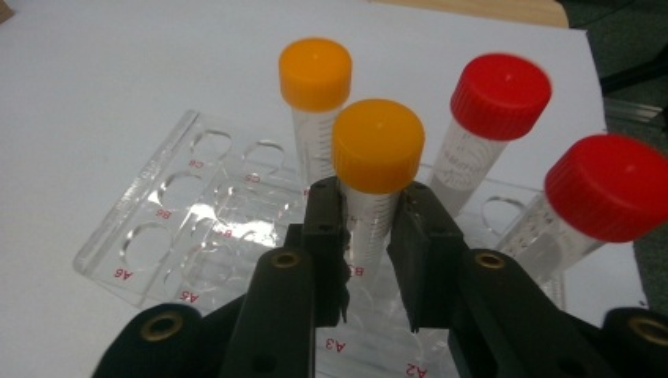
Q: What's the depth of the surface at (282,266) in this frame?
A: 6.8 centimeters, roughly.
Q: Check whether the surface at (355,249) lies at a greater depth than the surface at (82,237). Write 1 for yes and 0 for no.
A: 0
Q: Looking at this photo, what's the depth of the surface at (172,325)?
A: The depth is 5.8 centimeters.
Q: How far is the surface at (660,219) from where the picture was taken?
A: The camera is 6.1 centimeters from the surface at (660,219).
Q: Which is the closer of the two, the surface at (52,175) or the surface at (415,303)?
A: The surface at (415,303) is closer.
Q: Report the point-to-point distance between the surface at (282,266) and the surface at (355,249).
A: Straight line: 3.3 centimeters.
